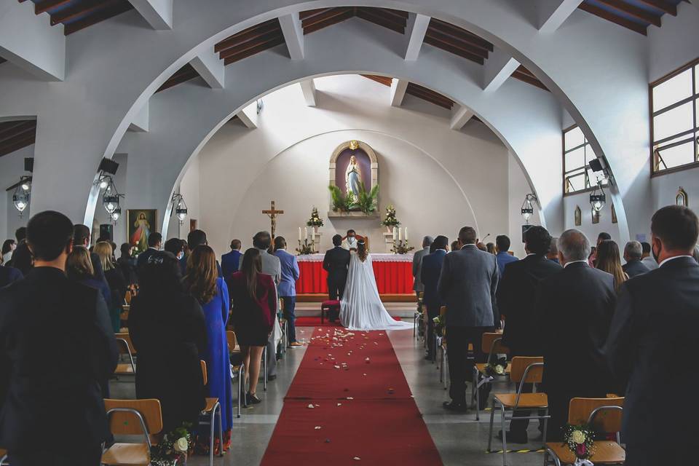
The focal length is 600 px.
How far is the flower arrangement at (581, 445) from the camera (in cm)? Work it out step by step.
Opposite edges: (579, 425), (579, 465)
Actual span ≈ 20.7 cm
Span in pixels = 465 − 425 = 40 px
Depth = focal length × actual span ÷ span in pixels = 600 × 20.7 ÷ 40 = 310.5 cm
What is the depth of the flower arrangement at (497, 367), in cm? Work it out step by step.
Opposite edges: (485, 367), (506, 367)
Actual span ≈ 17.8 cm
Span in pixels = 506 − 485 = 21 px
Depth = focal length × actual span ÷ span in pixels = 600 × 17.8 ÷ 21 = 508.6 cm
